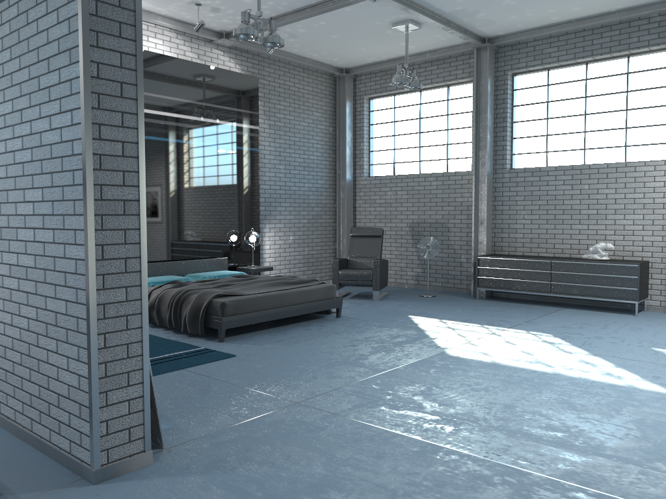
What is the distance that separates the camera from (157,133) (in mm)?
7869

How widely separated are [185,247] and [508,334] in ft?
15.1

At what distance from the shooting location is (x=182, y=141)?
8174 millimetres

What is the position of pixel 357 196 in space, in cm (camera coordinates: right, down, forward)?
(46, -100, 1092)

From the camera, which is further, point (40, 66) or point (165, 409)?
point (165, 409)

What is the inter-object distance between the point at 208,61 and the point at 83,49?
20.7ft

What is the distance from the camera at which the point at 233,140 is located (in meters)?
8.86

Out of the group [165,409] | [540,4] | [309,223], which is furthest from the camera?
[309,223]

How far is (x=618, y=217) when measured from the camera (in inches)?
313

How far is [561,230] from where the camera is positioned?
8464 mm

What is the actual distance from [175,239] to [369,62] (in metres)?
4.74

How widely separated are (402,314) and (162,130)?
4.11 metres

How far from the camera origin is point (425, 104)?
10090 mm

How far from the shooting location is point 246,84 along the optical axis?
901 cm

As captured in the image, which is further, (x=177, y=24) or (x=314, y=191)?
(x=314, y=191)

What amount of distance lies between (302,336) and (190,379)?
180cm

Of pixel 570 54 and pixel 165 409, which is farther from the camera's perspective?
pixel 570 54

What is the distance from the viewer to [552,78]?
8.65 meters

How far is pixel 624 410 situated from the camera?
383cm

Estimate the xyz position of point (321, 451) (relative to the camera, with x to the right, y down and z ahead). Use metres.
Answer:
(-0.06, 1.11, 3.17)

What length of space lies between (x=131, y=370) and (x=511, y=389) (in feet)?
9.03

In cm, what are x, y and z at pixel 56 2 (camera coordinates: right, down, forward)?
(-135, -121, 282)

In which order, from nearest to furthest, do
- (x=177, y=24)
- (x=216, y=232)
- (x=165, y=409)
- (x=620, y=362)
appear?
(x=165, y=409) < (x=620, y=362) < (x=177, y=24) < (x=216, y=232)
